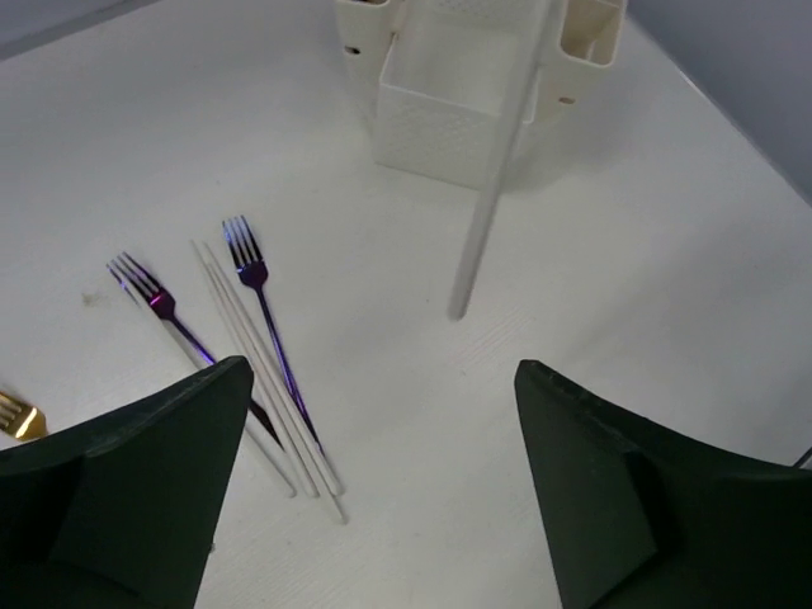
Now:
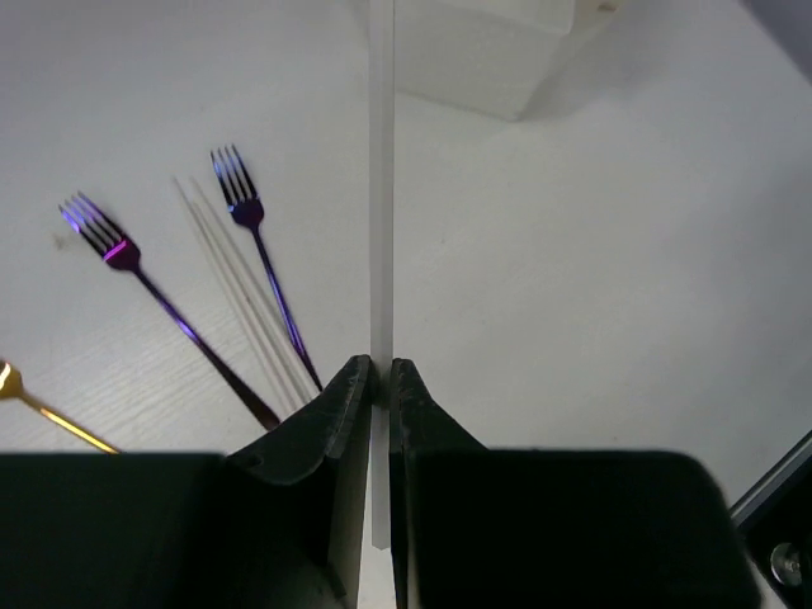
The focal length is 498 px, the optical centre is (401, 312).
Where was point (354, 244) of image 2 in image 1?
[347, 302]
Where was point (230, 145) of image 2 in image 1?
[239, 216]
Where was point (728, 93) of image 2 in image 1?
[689, 167]
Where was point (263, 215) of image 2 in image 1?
[267, 276]
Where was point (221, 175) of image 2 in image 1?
[231, 241]
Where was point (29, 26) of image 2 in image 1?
[77, 117]
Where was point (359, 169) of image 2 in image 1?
[354, 235]
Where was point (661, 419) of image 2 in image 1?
hidden
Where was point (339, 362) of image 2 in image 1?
[331, 409]
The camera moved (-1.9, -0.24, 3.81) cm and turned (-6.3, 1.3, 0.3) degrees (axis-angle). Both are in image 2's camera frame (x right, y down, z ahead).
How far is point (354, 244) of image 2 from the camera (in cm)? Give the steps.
In image 1: (347, 302)
Lens distortion: small
Corrected for the turn = (347, 302) rotated by (6.3, -1.3, -0.3) degrees = (335, 247)
Parallax in x = 335 - 354 = -19 px
Pixels from centre = 335 - 401 = -66 px
Depth = (focal length * move right - pixels from centre * move ahead) / parallax = (498 * (-1.9) - (-66) * 3.81) / (-19) = (-946.2 - (-251.46)) / (-19) = -694.74 / (-19) = 36.6 cm
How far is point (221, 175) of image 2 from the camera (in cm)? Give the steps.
In image 1: (231, 241)
Lens distortion: small
Corrected for the turn = (231, 241) rotated by (6.3, -1.3, -0.3) degrees = (214, 184)
Parallax in y = 184 - 175 = 9 px, too small to triangulate
Estimated depth: about 36.8 cm
